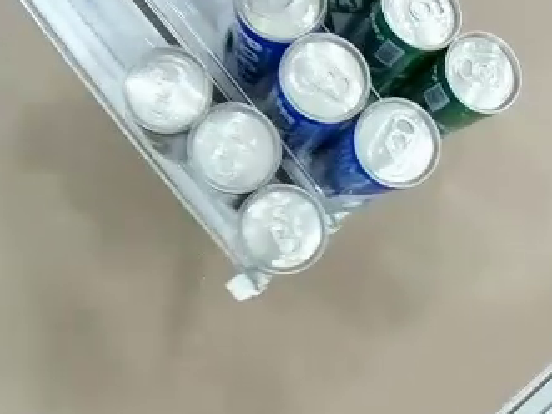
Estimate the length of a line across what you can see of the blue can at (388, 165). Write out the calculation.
Real span ~ 4.6 cm
Edges: (353, 127), (407, 186)
Span in pixels = sqrt((407 - 353)**2 + (186 - 127)**2) = 80 px
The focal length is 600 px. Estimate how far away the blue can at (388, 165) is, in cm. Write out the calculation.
Depth = focal length * real span / span in pixels = 600 * 4.6 / 80 = 34.5 cm
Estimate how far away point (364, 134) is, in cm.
32.9
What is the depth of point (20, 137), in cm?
43.7
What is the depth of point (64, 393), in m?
0.456
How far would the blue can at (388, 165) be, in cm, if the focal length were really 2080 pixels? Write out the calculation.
Depth = focal length * real span / span in pixels = 2080 * 4.6 / 80 = 119.6 cm
